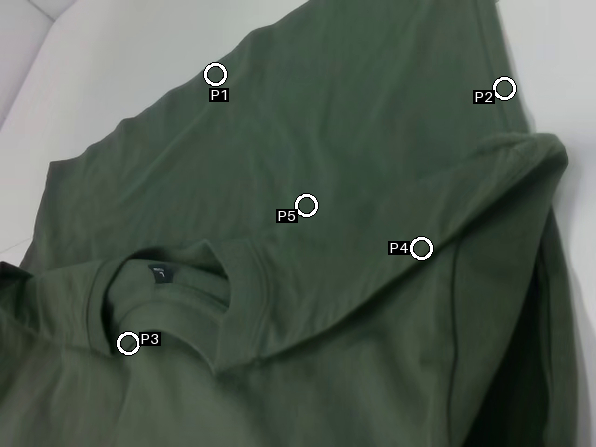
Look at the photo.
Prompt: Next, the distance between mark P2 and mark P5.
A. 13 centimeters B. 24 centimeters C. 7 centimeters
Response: A.

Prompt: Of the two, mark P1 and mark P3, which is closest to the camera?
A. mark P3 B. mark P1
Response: A.

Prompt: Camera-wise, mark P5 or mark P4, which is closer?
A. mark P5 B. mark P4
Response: B.

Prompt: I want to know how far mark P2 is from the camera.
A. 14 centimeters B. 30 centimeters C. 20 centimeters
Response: B.

